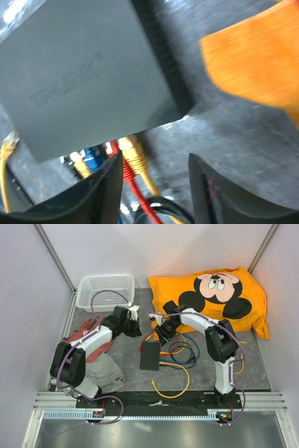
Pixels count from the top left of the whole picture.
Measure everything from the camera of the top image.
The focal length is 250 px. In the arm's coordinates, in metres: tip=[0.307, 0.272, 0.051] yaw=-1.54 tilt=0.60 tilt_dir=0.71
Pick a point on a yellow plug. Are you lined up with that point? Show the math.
Yellow plug: at (132, 154)
Going straight down, the gripper lands at: (178, 133)
Error right in the picture ≈ -0.030 m
Error up in the picture ≈ -0.015 m
Picture right, in the arm's axes = (cos(yaw), sin(yaw)) = (cos(-1.54), sin(-1.54)) = (0.031, -1.000)
Picture up, in the arm's axes = (-sin(yaw), cos(yaw)) = (1.000, 0.031)
Move = error right × picture right + error up × picture up = -0.030 × (0.031, -1.000) + (-0.015) × (1.000, 0.031) = (-0.016, 0.030) m
New position = tip + move = (0.307, 0.272) + (-0.016, 0.030) = (0.291, 0.302) m
Length of the move = √((-0.016)² + 0.030²) = 0.034 m
Lined up (within 0.02 m)? 0.034 ≥ 0.02, so no
